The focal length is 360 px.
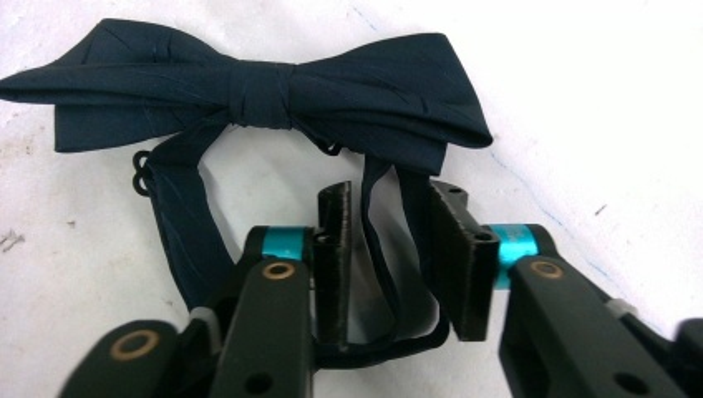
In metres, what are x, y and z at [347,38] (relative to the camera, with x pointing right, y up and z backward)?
(-0.001, 0.054, -0.122)

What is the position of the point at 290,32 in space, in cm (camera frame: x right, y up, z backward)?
(-2.1, 5.7, -12.3)

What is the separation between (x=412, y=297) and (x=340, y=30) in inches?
3.58

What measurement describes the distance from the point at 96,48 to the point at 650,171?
0.171 m

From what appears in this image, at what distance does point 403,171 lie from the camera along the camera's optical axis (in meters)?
0.098

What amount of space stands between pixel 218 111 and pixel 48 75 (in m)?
0.038

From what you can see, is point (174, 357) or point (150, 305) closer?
point (174, 357)

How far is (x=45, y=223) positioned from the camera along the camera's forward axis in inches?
4.62

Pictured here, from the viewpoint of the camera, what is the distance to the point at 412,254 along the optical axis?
0.111 meters

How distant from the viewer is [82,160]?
0.393 feet

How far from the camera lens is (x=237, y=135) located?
0.119 m

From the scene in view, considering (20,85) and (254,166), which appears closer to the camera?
(20,85)

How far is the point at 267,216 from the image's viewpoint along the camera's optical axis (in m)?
0.114

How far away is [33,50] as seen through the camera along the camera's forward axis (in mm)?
126

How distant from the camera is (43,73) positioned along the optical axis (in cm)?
8.4

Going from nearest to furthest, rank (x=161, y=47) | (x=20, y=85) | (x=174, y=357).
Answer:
(x=174, y=357) < (x=20, y=85) < (x=161, y=47)

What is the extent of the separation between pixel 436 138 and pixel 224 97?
0.056 m

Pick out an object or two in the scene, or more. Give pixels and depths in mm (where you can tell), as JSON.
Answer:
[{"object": "neck strap", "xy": [415, 219], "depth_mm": 93}, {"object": "bow tie", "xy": [256, 88]}]
